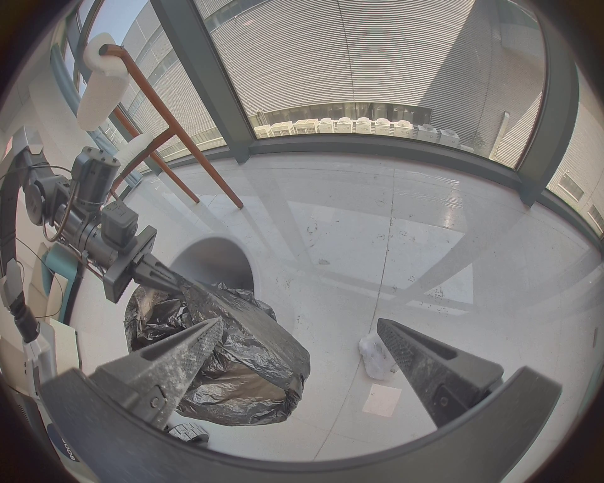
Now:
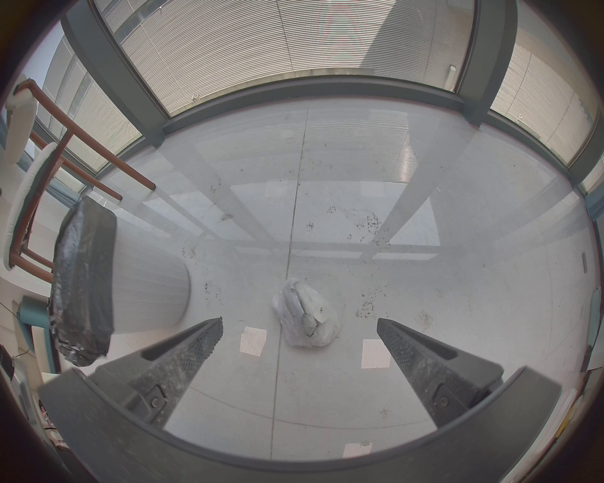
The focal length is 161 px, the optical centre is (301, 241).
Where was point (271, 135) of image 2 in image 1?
[361, 193]
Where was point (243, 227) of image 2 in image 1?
[337, 275]
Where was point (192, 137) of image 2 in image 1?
[279, 167]
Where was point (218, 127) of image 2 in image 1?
[306, 166]
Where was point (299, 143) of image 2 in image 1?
[387, 209]
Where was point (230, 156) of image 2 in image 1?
[323, 203]
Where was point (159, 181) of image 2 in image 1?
[244, 202]
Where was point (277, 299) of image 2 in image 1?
[366, 341]
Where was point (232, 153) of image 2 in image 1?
[325, 200]
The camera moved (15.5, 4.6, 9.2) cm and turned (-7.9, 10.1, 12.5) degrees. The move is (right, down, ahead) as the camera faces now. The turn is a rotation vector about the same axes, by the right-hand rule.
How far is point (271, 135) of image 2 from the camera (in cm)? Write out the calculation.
Same point in image 1: (361, 193)
Lens distortion: too large to triangulate
Depth by eye ≈ 42.2 cm
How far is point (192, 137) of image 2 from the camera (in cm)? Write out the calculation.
Same point in image 1: (279, 167)
Lens distortion: too large to triangulate
Depth by eye ≈ 52.7 cm
